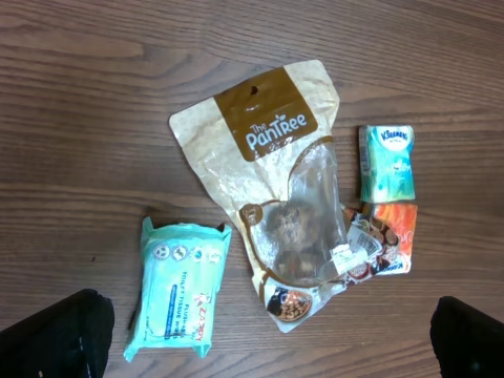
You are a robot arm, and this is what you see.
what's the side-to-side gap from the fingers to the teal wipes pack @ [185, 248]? Left 7.2 centimeters
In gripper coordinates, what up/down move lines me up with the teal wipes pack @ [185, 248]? Down 10.2 centimeters
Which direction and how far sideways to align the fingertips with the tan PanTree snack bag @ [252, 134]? Left 1.4 centimeters
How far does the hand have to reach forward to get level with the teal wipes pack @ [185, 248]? 17.0 centimeters
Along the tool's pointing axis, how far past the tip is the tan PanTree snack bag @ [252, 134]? 20.6 centimeters
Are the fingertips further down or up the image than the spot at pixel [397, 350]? Up
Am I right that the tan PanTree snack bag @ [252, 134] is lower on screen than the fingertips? No
